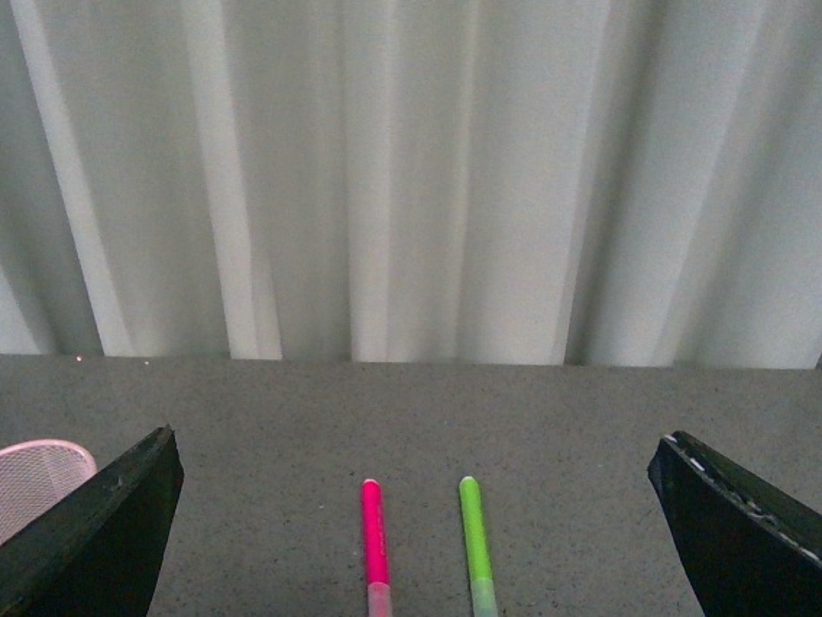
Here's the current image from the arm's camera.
planar gripper move to the green marker: 3.1 in right, 11.2 in down
fingertips to the green marker along approach axis: 9.7 in
Image up/down needed from the gripper axis for the pink pen: down
